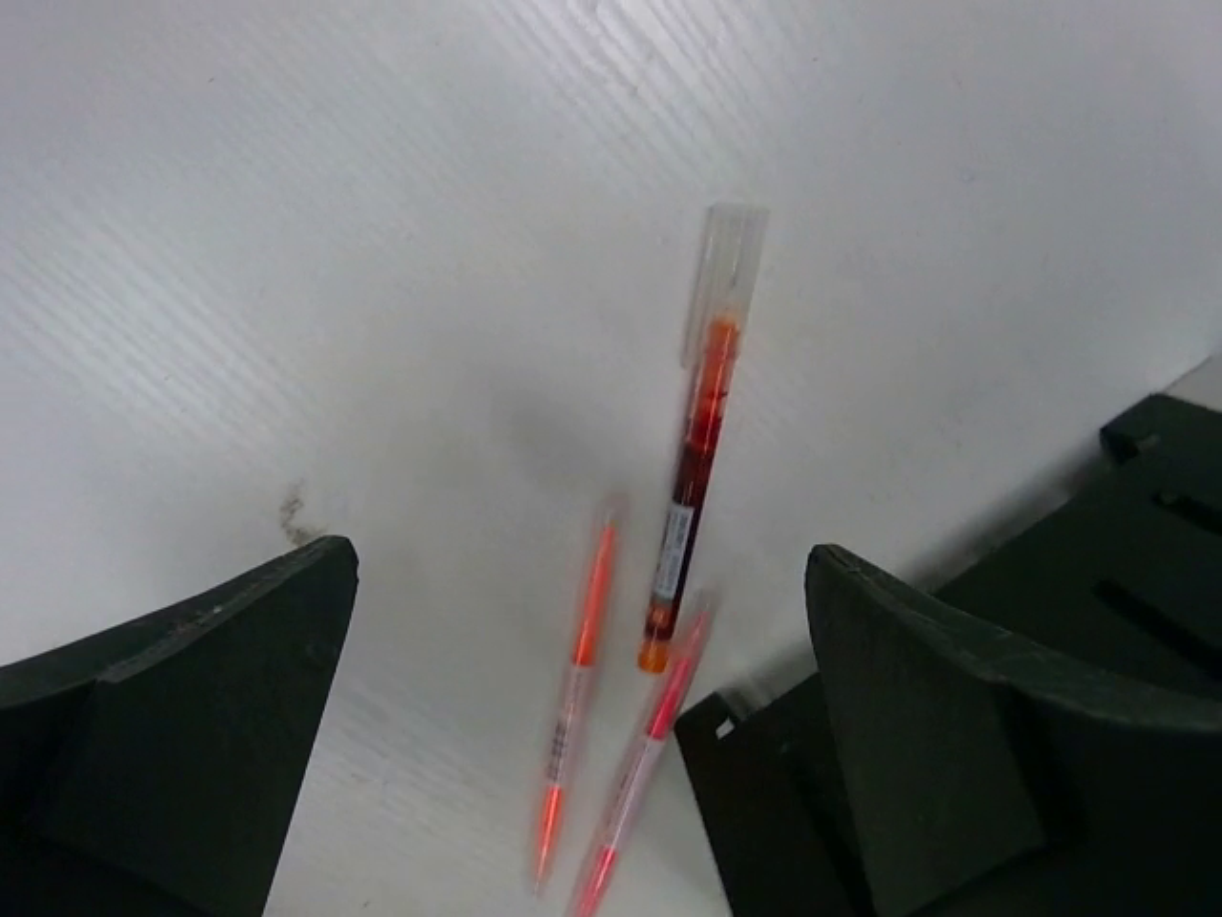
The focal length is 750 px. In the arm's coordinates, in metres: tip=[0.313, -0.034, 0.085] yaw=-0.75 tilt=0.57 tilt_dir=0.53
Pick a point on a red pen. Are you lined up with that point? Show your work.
Red pen: pixel (642, 755)
Going straight down, the gripper lands at: (541, 450)
Offset right in the image ~ 0.032 m
Offset up in the image ~ -0.112 m
Image right, in the arm's axes = (cos(yaw), sin(yaw)) = (cos(-0.75), sin(-0.75)) = (0.732, -0.682)
Image up, in the arm's axes = (-sin(yaw), cos(yaw)) = (0.682, 0.732)
Move = offset right * image right + offset up * image up = 0.032 * (0.732, -0.682) + (-0.112) * (0.682, 0.732) = (-0.053, -0.104) m
Goal = tip + move = (0.313, -0.034) + (-0.053, -0.104) = (0.260, -0.138) m
Length of the move = sqrt((-0.053)**2 + (-0.104)**2) = 0.117 m
Lined up (within 0.02 m)? 0.117 >= 0.02, so no
